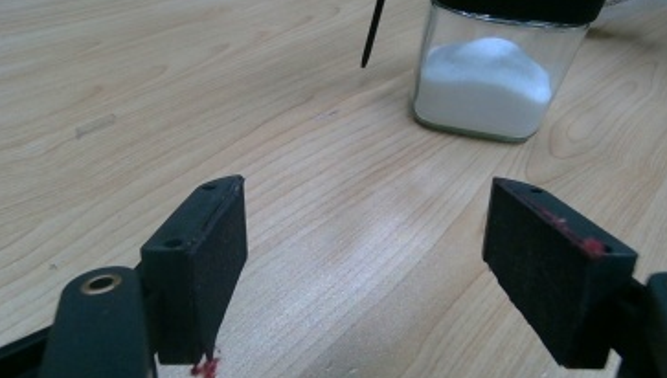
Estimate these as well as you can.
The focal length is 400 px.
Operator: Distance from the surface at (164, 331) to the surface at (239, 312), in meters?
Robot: That's roughly 0.072 m.
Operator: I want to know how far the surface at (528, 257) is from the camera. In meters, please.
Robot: It's roughly 0.083 m from the lens.
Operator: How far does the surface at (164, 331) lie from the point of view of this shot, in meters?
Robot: Approximately 0.071 m.
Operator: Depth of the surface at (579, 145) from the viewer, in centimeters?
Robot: About 22.2 cm from the camera.
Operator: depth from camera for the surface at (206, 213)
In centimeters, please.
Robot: That's 8.1 cm.
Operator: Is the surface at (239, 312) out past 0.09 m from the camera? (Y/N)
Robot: Y
